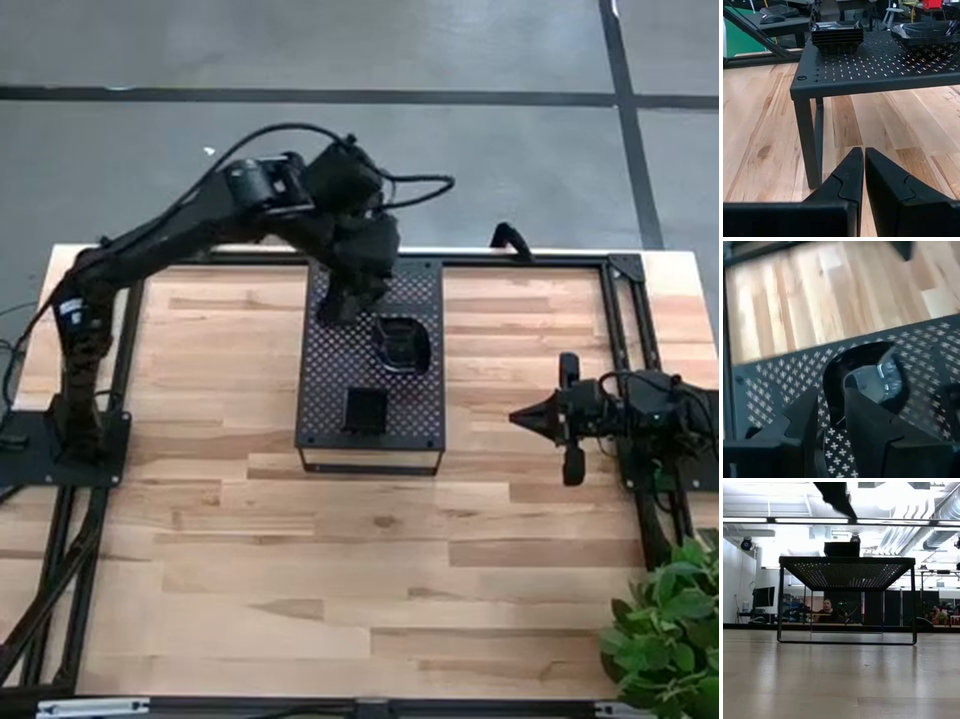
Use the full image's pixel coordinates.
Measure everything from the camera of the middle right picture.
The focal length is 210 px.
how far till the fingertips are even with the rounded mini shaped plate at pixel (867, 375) 128 millimeters
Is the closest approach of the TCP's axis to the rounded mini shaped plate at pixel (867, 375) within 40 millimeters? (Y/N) N
